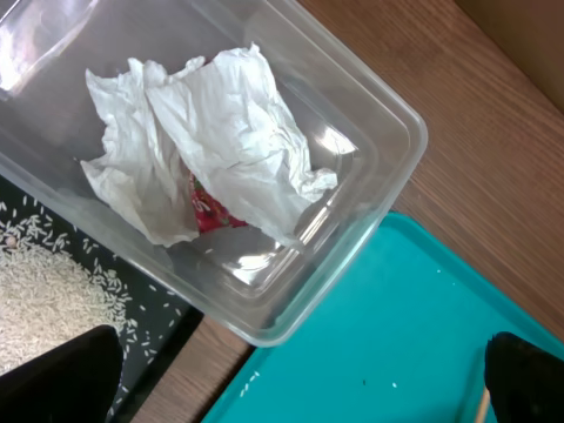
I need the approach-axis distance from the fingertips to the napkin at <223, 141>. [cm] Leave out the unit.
21.9
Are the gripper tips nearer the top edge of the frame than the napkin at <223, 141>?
no
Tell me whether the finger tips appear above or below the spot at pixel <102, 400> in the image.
above
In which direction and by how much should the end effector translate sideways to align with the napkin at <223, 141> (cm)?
6.4 left
